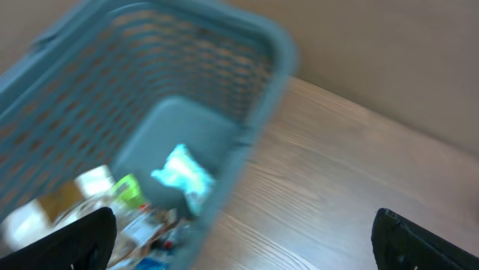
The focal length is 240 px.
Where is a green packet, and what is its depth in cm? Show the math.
Location: (127, 190)
Opposite edges: (120, 179), (138, 206)
Apparent size = √((138 − 120)² + (206 − 179)²) = 32 px
Actual size ≈ 6.2 cm
Depth = focal length × actual size / apparent size = 240 × 6.2 / 32 = 46.5 cm
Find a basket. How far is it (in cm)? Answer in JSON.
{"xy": [150, 75], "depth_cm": 47.9}
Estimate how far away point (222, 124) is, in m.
0.532
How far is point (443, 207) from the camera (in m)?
0.489
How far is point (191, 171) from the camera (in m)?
0.442
